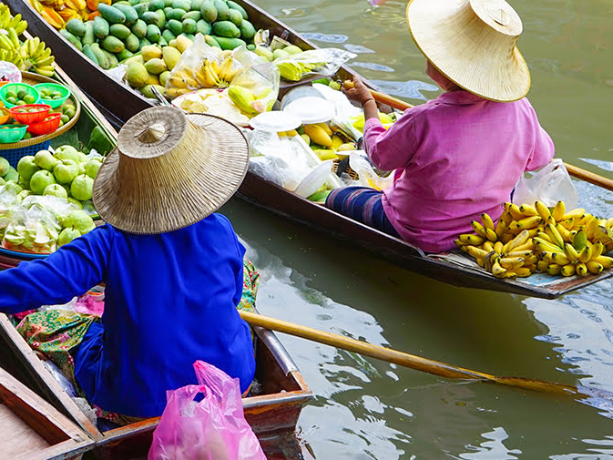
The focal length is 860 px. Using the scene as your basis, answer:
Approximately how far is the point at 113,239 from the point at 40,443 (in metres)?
0.60

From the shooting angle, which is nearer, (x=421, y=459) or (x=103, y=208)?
(x=103, y=208)

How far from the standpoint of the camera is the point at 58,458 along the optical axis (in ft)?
7.17

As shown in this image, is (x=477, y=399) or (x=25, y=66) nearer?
(x=477, y=399)

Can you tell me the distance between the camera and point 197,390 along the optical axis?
2492 mm

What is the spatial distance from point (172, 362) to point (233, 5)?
11.9 feet

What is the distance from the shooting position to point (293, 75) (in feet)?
16.4

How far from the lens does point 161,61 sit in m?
5.16

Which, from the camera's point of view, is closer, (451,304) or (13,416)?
(13,416)

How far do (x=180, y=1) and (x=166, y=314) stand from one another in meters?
3.59

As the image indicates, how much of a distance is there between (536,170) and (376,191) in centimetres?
77

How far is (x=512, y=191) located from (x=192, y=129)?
1.91m

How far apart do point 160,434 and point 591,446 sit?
179cm

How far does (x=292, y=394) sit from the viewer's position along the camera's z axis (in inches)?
113

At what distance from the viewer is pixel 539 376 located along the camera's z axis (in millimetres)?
3795

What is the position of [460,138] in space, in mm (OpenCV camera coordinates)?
(634, -379, 3618)

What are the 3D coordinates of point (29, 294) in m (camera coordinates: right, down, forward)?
(-0.76, 0.18, 2.34)

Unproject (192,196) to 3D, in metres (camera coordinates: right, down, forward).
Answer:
(-0.33, -0.10, 2.46)

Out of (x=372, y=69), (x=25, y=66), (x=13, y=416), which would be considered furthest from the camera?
(x=372, y=69)

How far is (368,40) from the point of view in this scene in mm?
6662

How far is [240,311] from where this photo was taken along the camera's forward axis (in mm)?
3208

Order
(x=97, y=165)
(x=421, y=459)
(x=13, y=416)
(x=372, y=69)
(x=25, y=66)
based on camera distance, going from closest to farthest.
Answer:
(x=13, y=416), (x=421, y=459), (x=97, y=165), (x=25, y=66), (x=372, y=69)

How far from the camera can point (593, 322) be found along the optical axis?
4080mm
